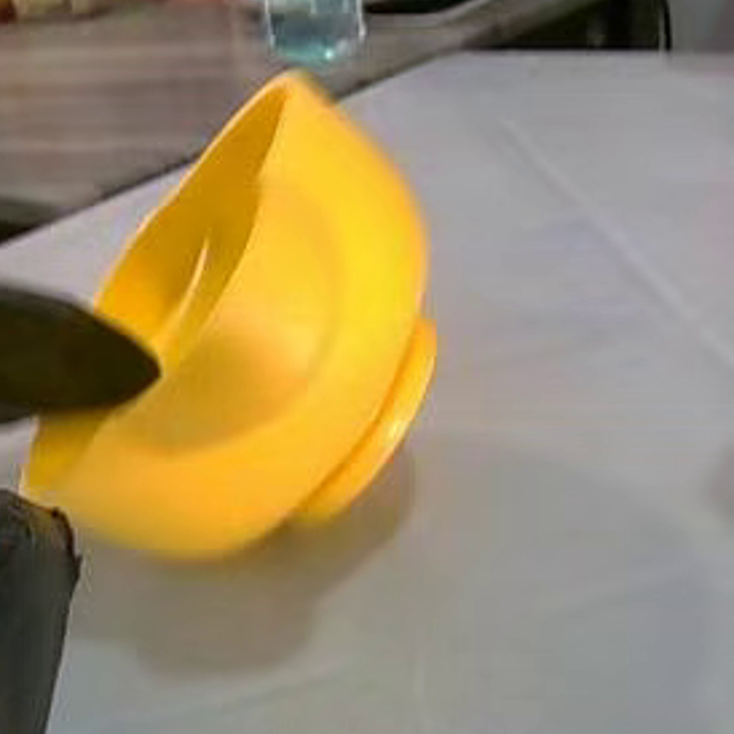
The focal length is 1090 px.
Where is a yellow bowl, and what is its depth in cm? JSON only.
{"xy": [271, 285], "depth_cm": 20.5}
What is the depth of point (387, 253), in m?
0.218
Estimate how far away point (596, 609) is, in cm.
22.5
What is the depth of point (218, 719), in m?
0.211
